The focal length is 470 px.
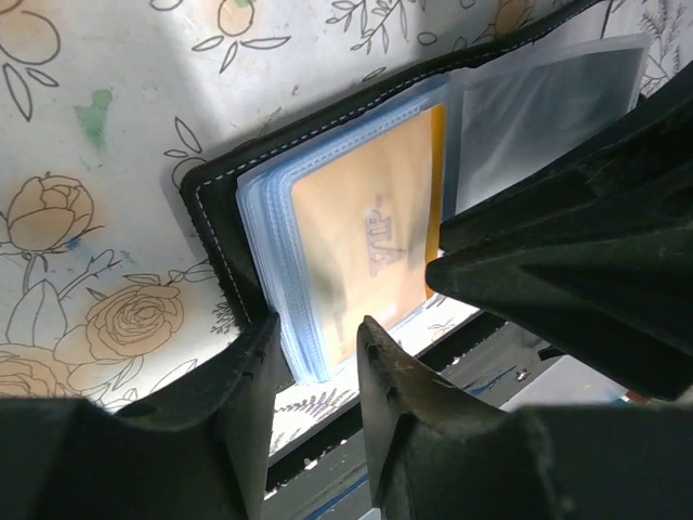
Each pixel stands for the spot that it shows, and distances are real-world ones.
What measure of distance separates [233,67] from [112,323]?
0.238ft

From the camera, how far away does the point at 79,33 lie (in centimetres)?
8.2

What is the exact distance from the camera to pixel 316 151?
12.0cm

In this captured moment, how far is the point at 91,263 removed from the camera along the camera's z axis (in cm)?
10.8

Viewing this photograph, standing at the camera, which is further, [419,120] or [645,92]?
[645,92]

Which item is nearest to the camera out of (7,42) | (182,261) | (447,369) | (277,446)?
(7,42)

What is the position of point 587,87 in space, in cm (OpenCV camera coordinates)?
(9.0, -6.4, 17.8)

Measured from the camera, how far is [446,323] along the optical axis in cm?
24.1

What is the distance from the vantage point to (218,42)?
9.7cm

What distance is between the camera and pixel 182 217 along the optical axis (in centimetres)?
11.6

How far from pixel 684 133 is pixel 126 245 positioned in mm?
142

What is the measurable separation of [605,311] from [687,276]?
0.02m

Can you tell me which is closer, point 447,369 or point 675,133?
point 675,133

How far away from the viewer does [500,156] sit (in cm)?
16.9

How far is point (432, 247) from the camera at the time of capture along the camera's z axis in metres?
0.18

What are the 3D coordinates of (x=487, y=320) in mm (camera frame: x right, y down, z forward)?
(82, 35, 277)

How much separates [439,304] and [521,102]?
3.86 inches

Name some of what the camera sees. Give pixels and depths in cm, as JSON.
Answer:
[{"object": "card", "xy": [365, 233], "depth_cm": 14.8}, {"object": "wallet", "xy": [220, 206], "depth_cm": 11.6}]
